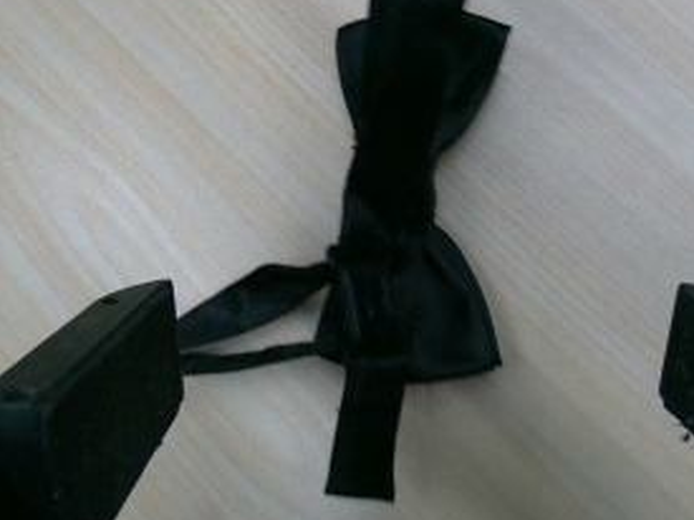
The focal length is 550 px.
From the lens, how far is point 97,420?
0.070 meters

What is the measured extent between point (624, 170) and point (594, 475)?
81 mm

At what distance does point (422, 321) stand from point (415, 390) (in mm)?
21

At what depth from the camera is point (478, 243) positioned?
0.488 feet

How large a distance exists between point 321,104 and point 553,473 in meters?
0.120

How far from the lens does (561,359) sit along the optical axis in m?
0.142

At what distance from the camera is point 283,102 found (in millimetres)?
163

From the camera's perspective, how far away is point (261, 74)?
0.165m

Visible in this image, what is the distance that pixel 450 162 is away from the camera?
0.500 feet

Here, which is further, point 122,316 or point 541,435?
point 541,435

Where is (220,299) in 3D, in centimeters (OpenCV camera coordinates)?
(-3.5, 1.1, 15.3)

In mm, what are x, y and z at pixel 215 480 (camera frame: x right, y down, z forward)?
(-37, 62, 155)

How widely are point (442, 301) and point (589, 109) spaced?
6.6 cm

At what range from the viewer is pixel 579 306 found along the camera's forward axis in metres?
0.142

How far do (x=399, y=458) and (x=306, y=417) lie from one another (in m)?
0.028

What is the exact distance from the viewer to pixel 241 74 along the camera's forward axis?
16.6 centimetres

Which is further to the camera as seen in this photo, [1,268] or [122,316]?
[1,268]

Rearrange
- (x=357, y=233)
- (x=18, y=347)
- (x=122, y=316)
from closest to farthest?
1. (x=122, y=316)
2. (x=357, y=233)
3. (x=18, y=347)

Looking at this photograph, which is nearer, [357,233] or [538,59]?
[357,233]

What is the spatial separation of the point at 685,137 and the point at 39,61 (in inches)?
7.66

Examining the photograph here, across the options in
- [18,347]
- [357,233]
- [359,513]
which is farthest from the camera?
[18,347]

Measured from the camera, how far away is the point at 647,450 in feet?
0.444

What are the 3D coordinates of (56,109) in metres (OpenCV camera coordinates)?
(-0.091, -0.047, 0.177)
